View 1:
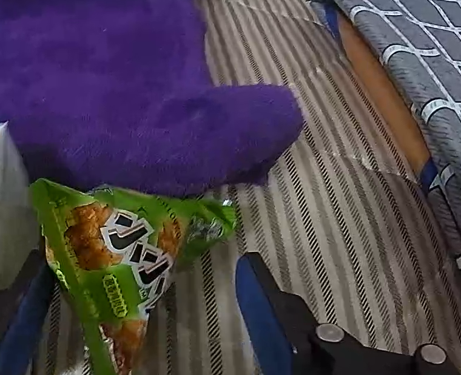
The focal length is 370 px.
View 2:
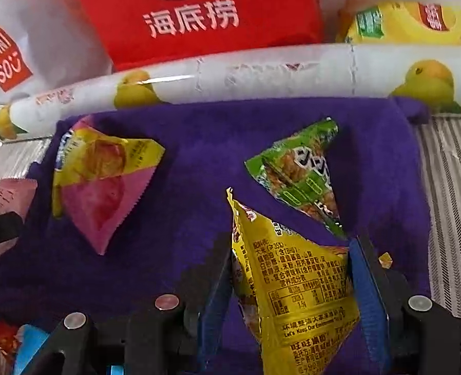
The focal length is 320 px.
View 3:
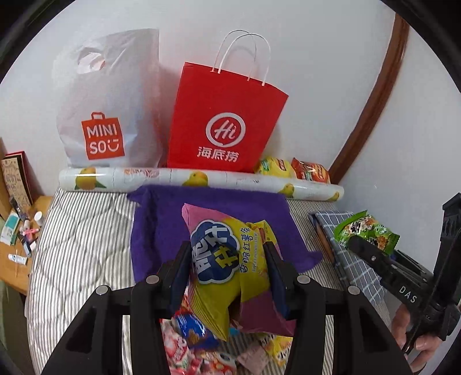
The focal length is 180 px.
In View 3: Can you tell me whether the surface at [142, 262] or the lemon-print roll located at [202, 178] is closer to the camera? The surface at [142, 262].
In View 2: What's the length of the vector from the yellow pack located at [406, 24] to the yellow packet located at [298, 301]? About 282 mm.
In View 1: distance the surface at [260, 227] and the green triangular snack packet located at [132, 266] About 70 mm.
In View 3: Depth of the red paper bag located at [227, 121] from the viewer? About 339 mm.
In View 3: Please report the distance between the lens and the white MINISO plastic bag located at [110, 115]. About 237 mm.
